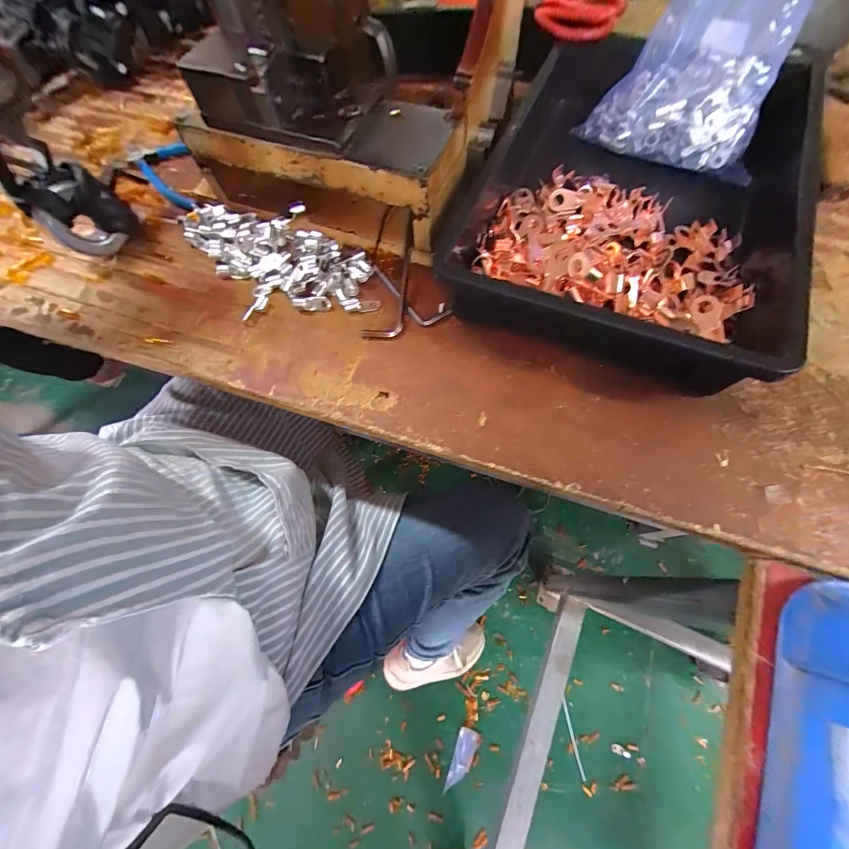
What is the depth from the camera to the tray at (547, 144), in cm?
31.8
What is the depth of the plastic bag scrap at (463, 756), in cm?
73.7
